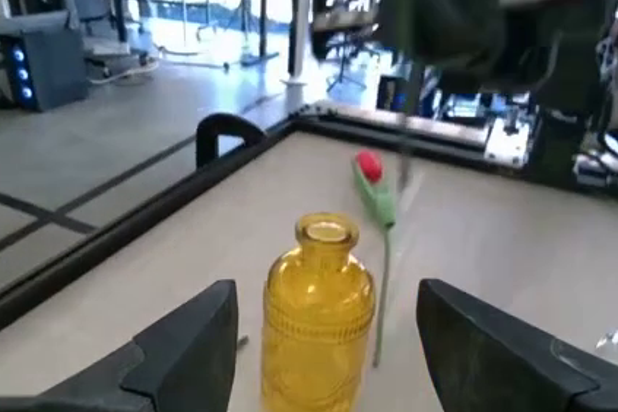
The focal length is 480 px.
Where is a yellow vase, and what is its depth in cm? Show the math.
Pixel: (319, 282)
Edges: (265, 320), (370, 324)
Span in the image = √((370 − 265)² + (324 − 320)²) = 105 px
True span ≈ 5.8 cm
Distance from the camera = focal length × true span ÷ span in the image = 480 × 5.8 ÷ 105 = 26.5 cm
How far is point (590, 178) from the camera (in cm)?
59.3
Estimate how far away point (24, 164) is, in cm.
247.2
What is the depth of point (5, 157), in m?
2.53
